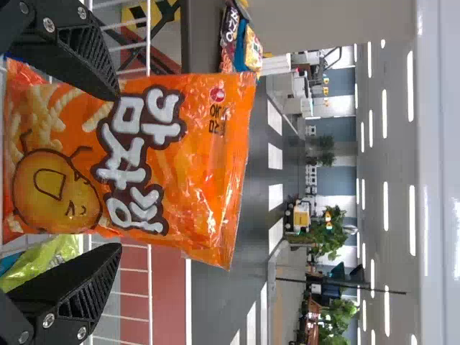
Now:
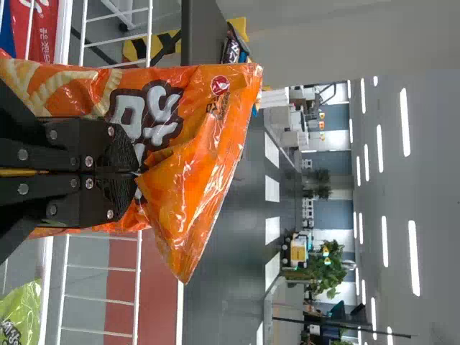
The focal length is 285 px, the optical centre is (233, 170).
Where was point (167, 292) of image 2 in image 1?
[176, 254]
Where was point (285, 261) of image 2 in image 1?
[288, 226]
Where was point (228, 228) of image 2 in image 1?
hidden
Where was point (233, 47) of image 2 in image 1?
[233, 14]
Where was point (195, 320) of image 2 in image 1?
[202, 280]
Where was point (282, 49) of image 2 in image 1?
[282, 15]
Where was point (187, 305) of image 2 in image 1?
[194, 266]
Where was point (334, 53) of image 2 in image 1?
[336, 17]
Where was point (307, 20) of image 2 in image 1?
out of view
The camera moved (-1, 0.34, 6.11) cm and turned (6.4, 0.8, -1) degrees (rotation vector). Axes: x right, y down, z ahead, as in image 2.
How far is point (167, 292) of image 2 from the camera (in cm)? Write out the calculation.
In image 1: (176, 254)
Lens distortion: small
With the camera's turn undone = (176, 254) rotated by (-6.4, -0.8, 1) degrees = (168, 289)
Disparity in y = 289 - 292 = -3 px, too small to triangulate
Depth by eye ~ 225.1 cm
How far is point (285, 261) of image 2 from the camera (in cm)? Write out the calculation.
In image 1: (288, 226)
Lens distortion: small
With the camera's turn undone = (288, 226) rotated by (-6.4, -0.8, 1) degrees = (284, 261)
Disparity in x = 284 - 285 = -1 px, too small to triangulate
Depth by eye ~ 744.8 cm
